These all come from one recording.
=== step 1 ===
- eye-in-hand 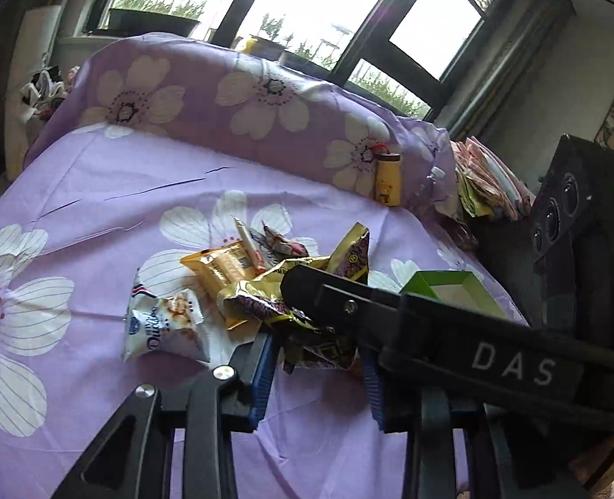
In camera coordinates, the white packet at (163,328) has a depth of 168 mm.
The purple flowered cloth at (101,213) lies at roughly 243 mm from the camera.
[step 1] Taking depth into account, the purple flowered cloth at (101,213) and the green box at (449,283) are 532 mm apart.
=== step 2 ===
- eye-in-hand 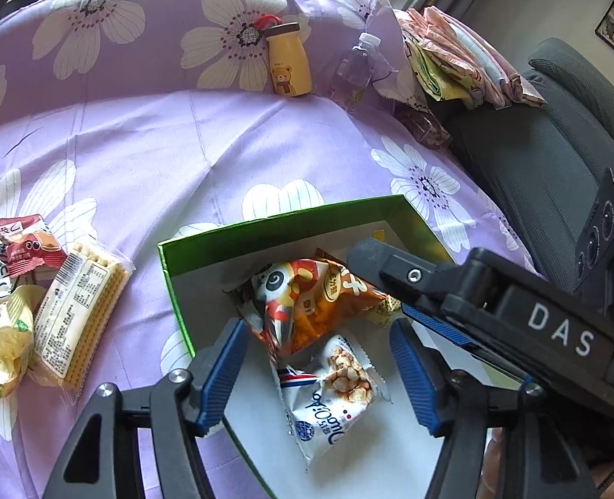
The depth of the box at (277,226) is 172 mm.
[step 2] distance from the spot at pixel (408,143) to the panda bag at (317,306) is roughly 486 mm
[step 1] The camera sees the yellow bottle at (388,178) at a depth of 677 mm.
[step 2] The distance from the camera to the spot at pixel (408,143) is 518 mm.
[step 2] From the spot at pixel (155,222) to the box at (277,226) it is 111 mm.
